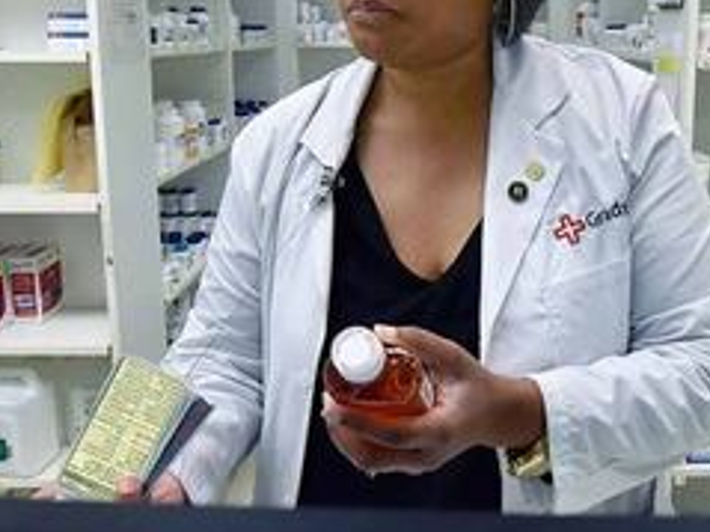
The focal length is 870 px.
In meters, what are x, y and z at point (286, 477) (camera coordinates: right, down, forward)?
(-0.08, 0.25, 1.09)

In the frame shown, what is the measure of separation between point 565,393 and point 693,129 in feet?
6.46

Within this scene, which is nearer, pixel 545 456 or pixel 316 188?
pixel 545 456

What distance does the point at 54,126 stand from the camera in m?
2.60

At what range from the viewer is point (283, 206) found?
1.09m

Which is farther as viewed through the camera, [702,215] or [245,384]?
[245,384]

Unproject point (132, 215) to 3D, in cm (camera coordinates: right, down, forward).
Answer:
(-63, -15, 264)

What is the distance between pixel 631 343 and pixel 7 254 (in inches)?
86.7

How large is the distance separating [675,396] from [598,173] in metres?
0.27

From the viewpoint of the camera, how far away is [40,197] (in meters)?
2.52

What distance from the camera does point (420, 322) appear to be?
1017 mm

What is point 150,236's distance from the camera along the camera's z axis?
2817mm

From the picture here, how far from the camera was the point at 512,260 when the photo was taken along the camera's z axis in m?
0.98

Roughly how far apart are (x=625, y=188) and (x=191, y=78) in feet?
9.82

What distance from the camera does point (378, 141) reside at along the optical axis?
1.09m

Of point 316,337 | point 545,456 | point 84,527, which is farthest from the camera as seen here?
point 316,337

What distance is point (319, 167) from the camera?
1.07m

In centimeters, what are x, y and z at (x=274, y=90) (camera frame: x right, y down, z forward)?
(-41, -94, 469)

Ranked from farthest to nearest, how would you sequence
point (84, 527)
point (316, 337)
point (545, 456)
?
point (316, 337), point (545, 456), point (84, 527)

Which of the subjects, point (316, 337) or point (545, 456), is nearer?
point (545, 456)

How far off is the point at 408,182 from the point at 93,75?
155 centimetres

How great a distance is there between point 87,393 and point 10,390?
0.21 m

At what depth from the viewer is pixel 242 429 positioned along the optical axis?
3.67 feet
